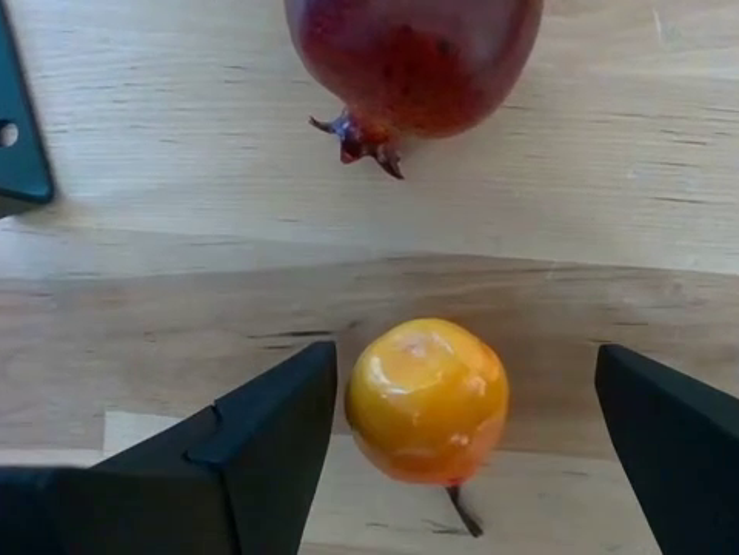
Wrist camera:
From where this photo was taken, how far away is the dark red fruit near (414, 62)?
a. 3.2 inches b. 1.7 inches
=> a
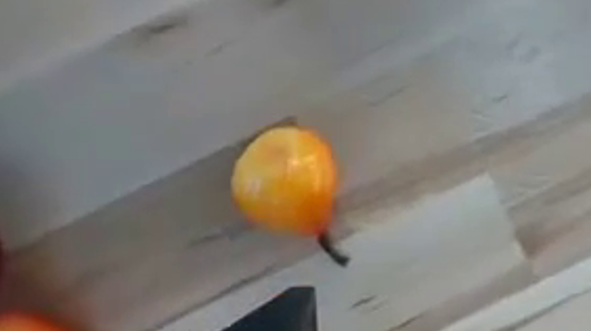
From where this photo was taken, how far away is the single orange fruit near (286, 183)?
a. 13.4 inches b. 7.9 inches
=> b
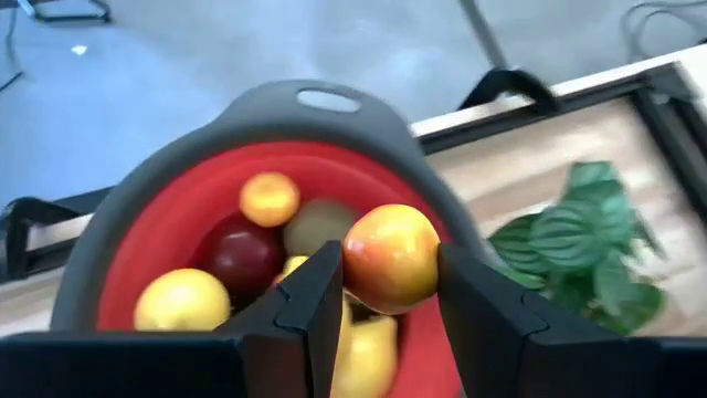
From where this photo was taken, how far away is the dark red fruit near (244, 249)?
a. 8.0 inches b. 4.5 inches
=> a
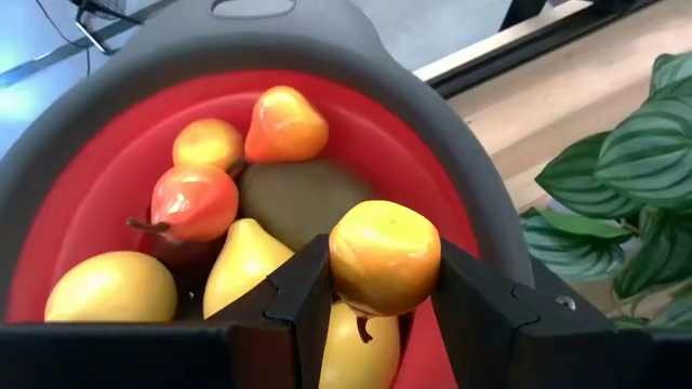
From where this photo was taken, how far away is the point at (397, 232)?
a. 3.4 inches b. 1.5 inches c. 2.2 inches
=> a
